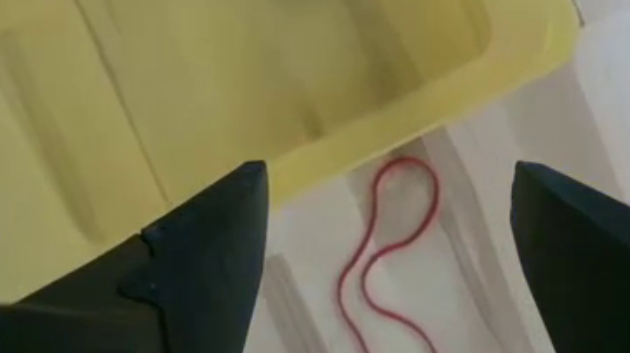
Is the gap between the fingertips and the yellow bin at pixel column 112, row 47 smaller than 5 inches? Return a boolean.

False

